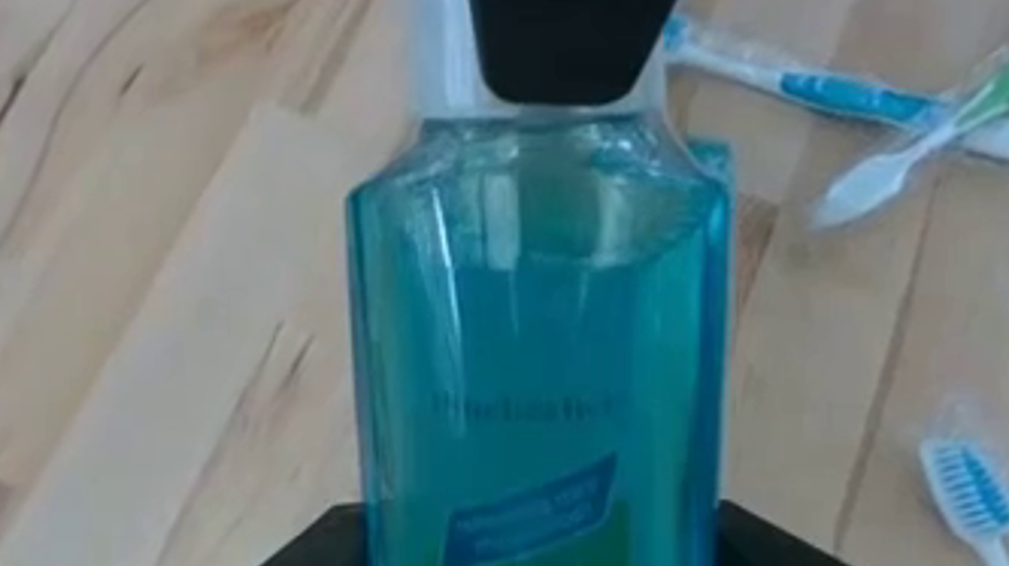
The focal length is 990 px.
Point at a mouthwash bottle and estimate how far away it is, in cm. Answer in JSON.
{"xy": [543, 219], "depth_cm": 8.4}
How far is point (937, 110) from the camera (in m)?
0.320
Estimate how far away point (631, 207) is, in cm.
8.5
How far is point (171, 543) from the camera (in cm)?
28.1
